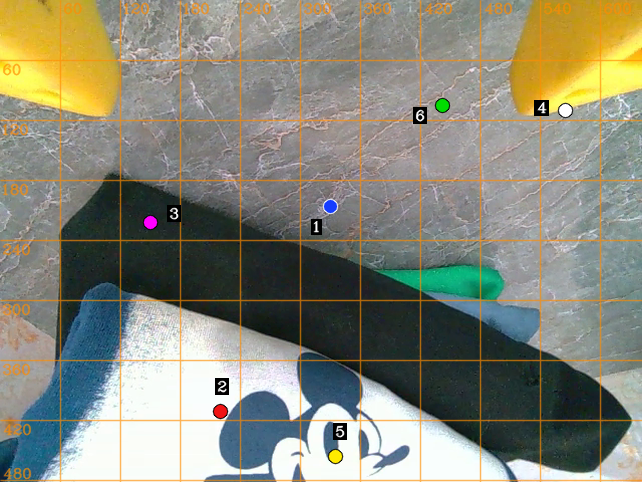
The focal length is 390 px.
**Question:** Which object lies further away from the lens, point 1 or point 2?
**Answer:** point 1

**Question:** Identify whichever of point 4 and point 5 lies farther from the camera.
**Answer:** point 4

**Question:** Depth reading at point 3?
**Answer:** approx. 16.5 centimeters

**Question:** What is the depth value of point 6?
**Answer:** approx. 17.3 centimeters

